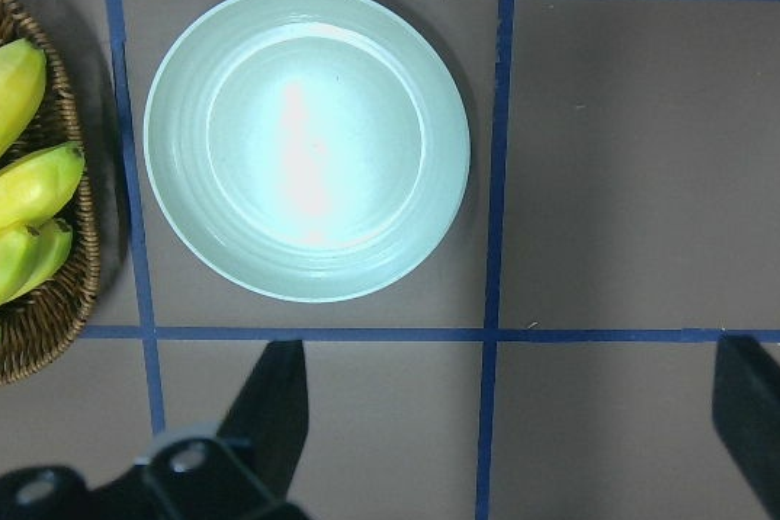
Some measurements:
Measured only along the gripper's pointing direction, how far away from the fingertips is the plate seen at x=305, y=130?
10.8 in

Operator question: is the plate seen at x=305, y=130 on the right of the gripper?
no

